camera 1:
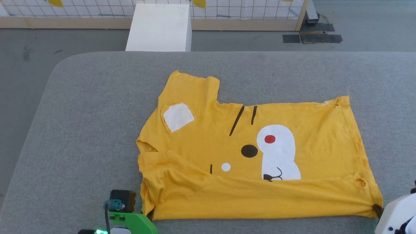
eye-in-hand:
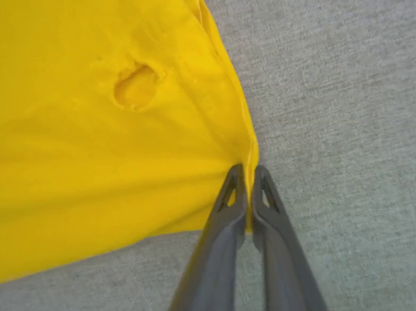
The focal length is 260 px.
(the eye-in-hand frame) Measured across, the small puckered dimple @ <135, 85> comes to 0.6 inches.
